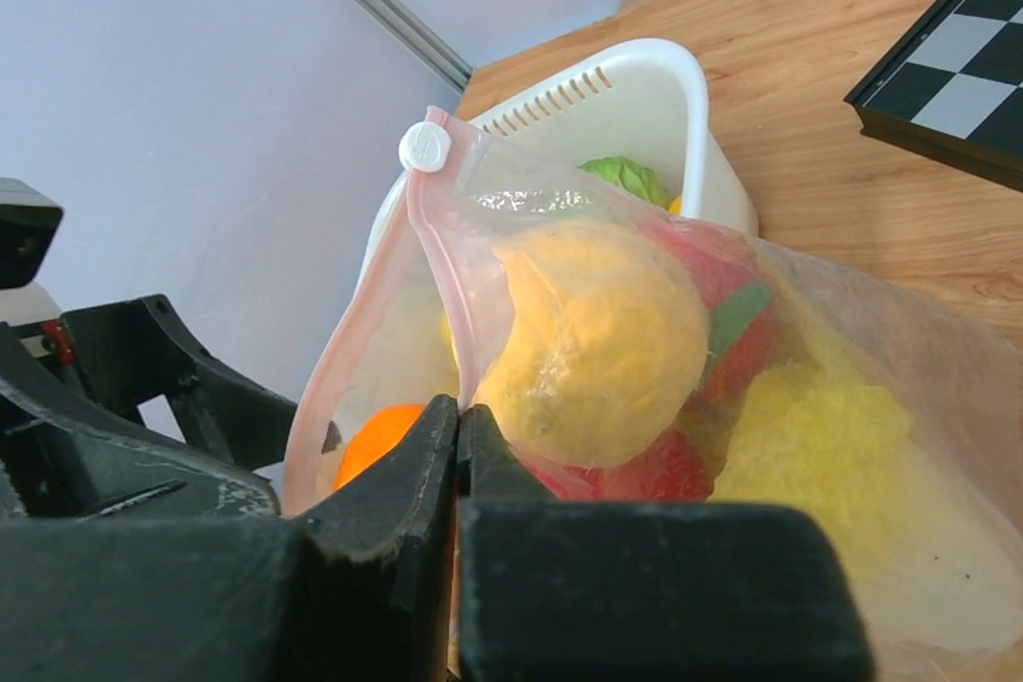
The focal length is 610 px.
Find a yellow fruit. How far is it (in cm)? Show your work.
Location: (594, 375)
Edge pixels: (578, 465), (612, 226)
Apparent size = √((612 − 578)² + (465 − 226)²) = 241 px
True size ≈ 6.7 cm
Distance from the camera = focal length × true size ÷ apparent size = 610 × 6.7 ÷ 241 = 17.0 cm
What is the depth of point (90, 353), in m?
0.269
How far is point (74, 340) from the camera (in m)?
0.262
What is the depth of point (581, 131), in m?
0.484
